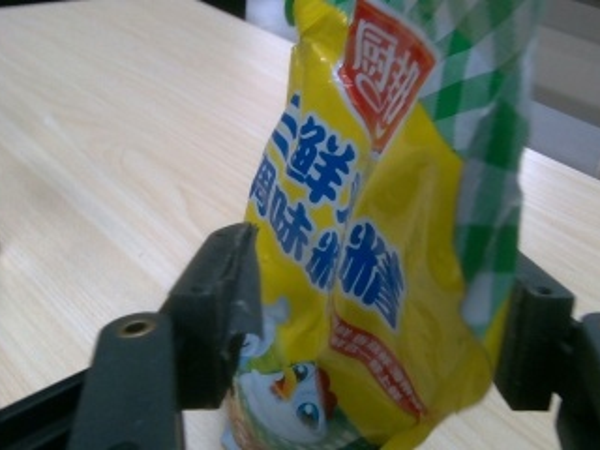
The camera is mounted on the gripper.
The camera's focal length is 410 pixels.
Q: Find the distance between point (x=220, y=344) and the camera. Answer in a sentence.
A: I'd say 7.3 centimetres.
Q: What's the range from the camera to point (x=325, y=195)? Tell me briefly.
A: Approximately 10.0 centimetres.
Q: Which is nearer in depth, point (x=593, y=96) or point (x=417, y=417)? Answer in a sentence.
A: Point (x=417, y=417) is nearer.
